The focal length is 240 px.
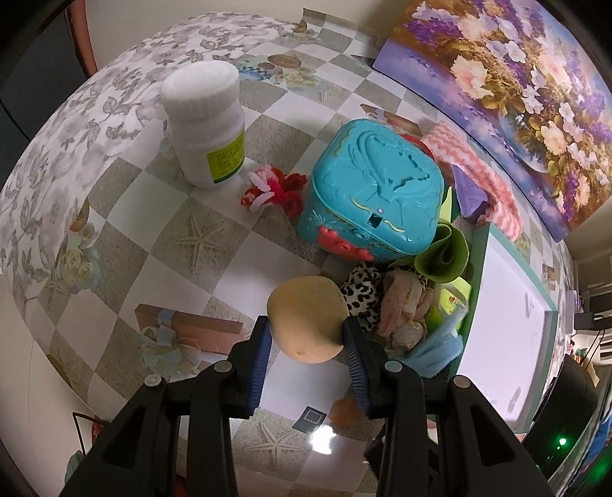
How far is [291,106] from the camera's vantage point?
229 mm

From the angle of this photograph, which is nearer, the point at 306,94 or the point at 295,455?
the point at 295,455

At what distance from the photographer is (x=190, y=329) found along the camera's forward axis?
0.16 meters

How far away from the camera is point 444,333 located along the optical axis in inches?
5.62

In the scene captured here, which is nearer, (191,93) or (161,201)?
(191,93)

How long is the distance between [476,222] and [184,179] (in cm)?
32.8

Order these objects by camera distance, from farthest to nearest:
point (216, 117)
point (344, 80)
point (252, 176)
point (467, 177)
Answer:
point (344, 80), point (467, 177), point (252, 176), point (216, 117)

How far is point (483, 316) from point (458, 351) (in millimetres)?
116

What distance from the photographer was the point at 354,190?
0.12m

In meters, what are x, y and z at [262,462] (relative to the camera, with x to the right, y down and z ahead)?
(-0.036, 0.169, 0.143)

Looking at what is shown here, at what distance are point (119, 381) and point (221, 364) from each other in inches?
6.08

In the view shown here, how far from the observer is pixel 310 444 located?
0.511 feet

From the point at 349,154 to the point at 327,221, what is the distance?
42mm

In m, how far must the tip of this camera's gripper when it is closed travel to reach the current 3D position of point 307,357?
0.02

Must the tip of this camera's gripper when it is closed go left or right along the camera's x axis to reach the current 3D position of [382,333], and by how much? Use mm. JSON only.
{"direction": "right", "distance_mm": 53}

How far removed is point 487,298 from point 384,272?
0.620 feet

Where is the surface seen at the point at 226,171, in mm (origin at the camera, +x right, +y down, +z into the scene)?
(-62, -72, 168)

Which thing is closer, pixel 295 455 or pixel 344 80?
pixel 295 455

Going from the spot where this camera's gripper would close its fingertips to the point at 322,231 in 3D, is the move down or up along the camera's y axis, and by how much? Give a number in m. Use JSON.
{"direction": "up", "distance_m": 0.055}

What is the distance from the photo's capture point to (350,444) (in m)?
0.16

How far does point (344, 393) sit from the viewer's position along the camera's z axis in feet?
0.56

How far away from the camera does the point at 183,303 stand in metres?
0.16

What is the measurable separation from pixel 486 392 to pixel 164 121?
1.663ft

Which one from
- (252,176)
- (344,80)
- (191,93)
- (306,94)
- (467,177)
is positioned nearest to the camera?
(191,93)

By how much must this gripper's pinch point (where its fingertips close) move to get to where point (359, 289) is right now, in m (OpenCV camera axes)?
(0.035, -0.018, 0.017)

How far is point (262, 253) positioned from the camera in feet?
0.61

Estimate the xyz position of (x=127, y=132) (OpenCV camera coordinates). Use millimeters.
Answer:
(-208, -152, 183)
